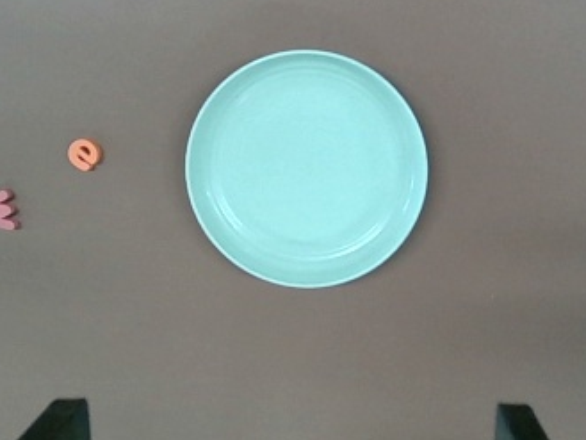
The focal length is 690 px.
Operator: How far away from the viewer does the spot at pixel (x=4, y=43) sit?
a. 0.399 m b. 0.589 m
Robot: b. 0.589 m
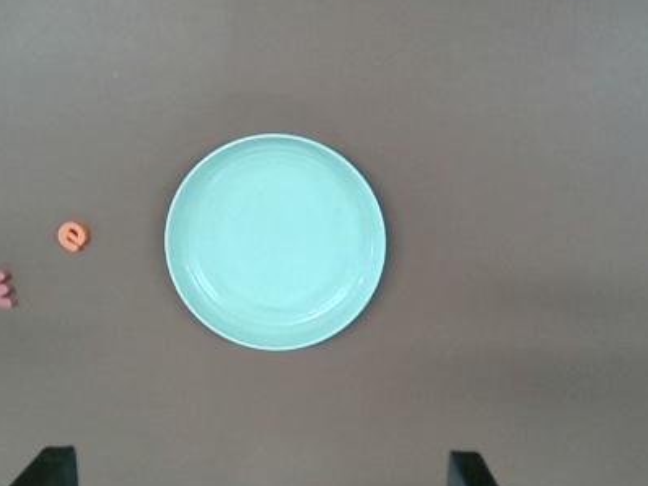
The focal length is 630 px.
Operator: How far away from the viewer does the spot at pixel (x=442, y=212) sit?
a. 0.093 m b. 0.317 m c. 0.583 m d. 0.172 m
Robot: c. 0.583 m
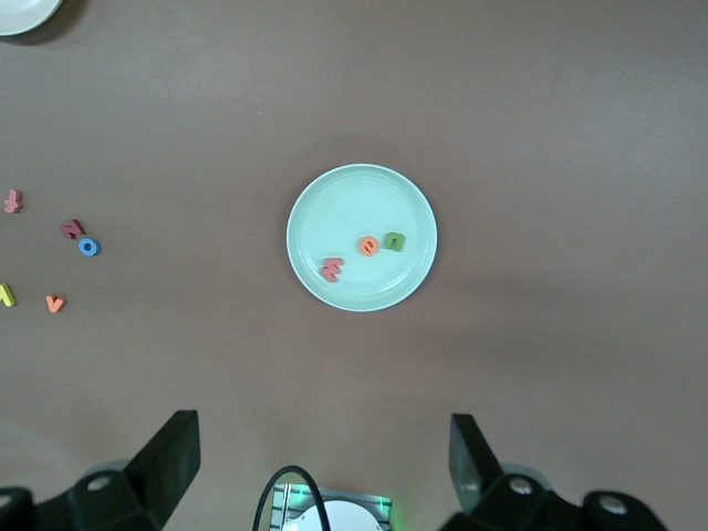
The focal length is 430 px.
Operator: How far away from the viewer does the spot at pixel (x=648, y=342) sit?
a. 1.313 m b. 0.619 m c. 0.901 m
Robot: b. 0.619 m
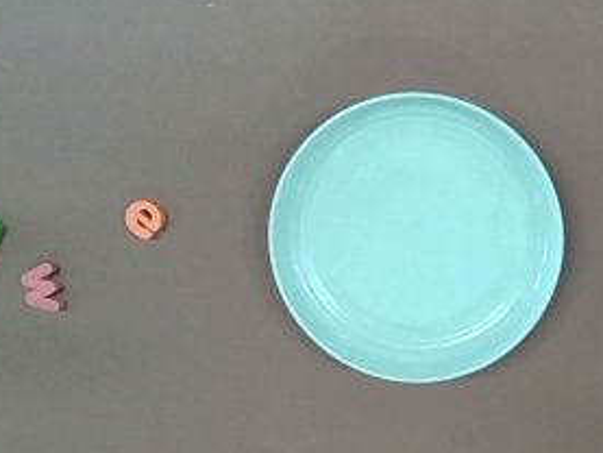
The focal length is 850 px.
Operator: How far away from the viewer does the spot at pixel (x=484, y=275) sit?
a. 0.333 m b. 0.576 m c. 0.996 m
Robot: b. 0.576 m
